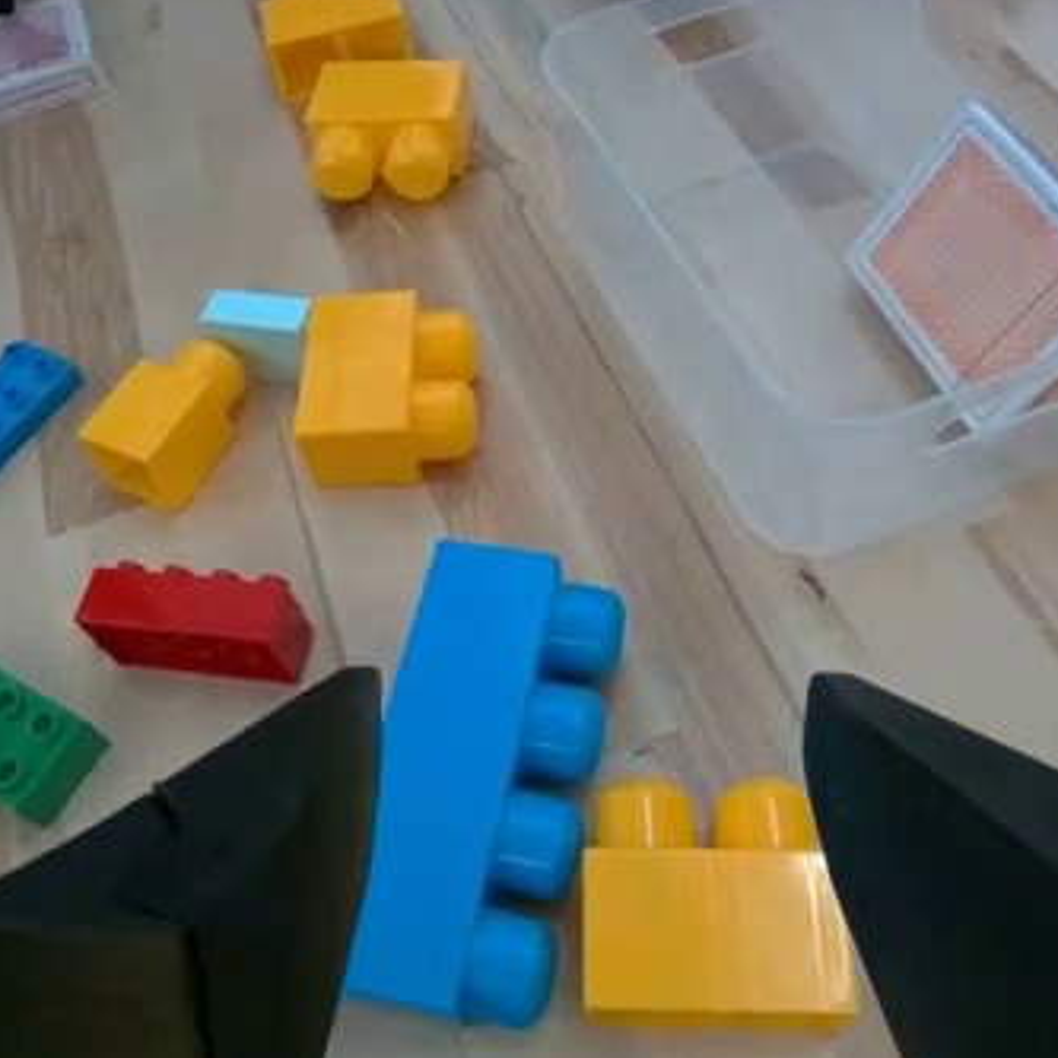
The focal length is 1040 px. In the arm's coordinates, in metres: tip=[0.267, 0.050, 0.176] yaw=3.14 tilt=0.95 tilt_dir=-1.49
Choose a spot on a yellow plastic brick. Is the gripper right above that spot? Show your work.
Yellow plastic brick: pixel (713, 922)
Spot straight below the gripper: (625, 988)
Offset right in the picture ≈ 0.022 m
Offset up in the picture ≈ 0.014 m
Picture right, in the arm's axes = (cos(yaw), sin(yaw)) = (cos(3.14), sin(3.14)) = (-1.000, 0.002)
Picture up, in the arm's axes = (-sin(yaw), cos(yaw)) = (-0.002, -1.000)
Move = offset right × picture right + offset up × picture up = 0.022 × (-1.000, 0.002) + 0.014 × (-0.002, -1.000) = (-0.022, -0.014) m
Goal = tip + move = (0.267, 0.050) + (-0.022, -0.014) = (0.245, 0.036) m
Length of the move = √((-0.022)² + (-0.014)²) = 0.026 m
Lined up (within 0.02 m)? 0.026 ≥ 0.02, so no
